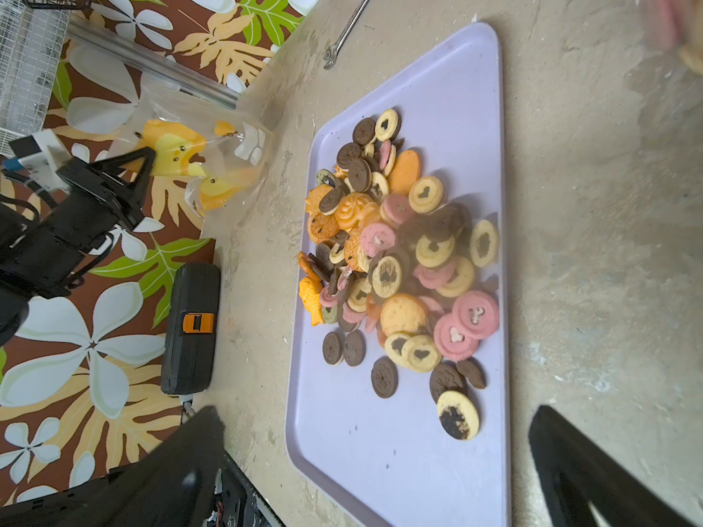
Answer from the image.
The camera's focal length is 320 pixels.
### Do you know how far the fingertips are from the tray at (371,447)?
0.219 m

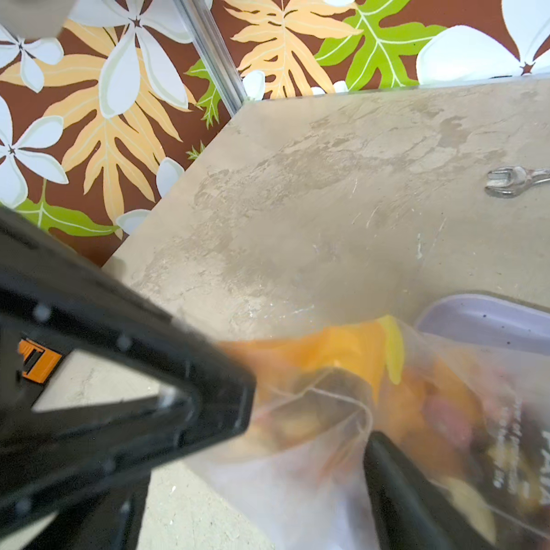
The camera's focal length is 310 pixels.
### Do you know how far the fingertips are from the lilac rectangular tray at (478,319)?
0.191 m

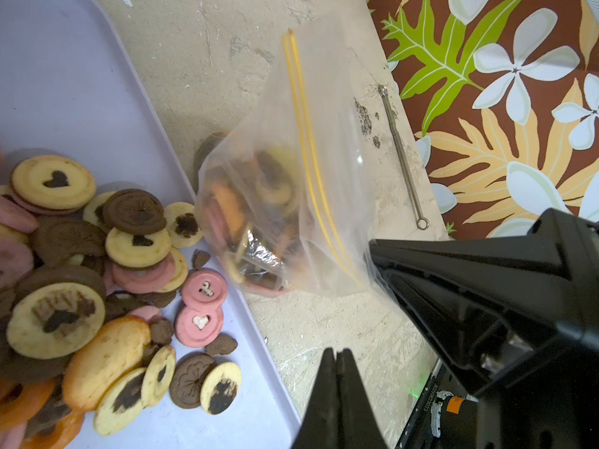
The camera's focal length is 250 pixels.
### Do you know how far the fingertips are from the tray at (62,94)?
0.219 m

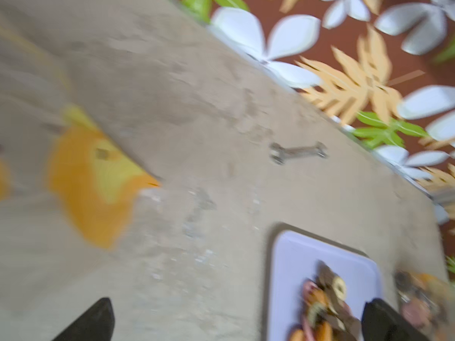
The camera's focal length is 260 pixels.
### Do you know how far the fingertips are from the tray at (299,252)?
0.304 m

